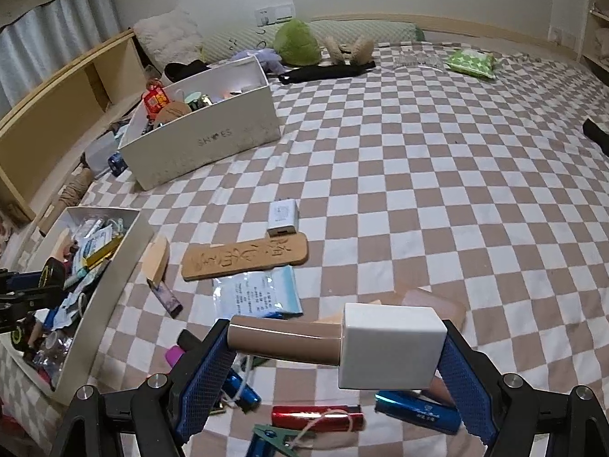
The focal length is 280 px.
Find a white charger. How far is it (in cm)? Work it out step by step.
Location: (284, 218)
Opposite edges: (268, 217), (298, 217)
Span in the image = 298 − 268 = 30 px
Real span ≈ 3.8 cm
Distance = focal length × real span ÷ span in the image = 280 × 3.8 ÷ 30 = 35.5 cm
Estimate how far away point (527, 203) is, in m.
0.339
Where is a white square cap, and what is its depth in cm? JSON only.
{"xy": [392, 347], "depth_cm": 9.2}
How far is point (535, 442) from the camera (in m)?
0.161
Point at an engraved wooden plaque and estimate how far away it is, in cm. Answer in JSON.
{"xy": [245, 257], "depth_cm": 32.8}
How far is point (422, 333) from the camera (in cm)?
9.2
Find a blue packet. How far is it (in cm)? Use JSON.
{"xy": [260, 291], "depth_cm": 29.0}
